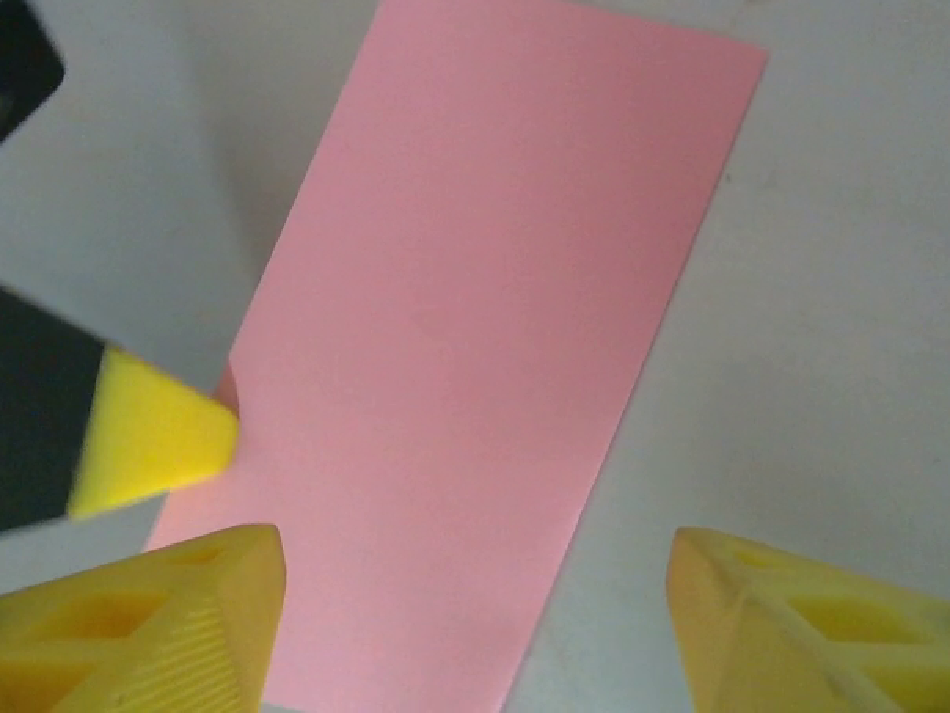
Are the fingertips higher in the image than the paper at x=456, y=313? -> No.
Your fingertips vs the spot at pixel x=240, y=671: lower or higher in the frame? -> The fingertips are higher in the frame.
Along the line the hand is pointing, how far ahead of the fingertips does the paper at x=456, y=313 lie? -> 8.7 centimetres or so.
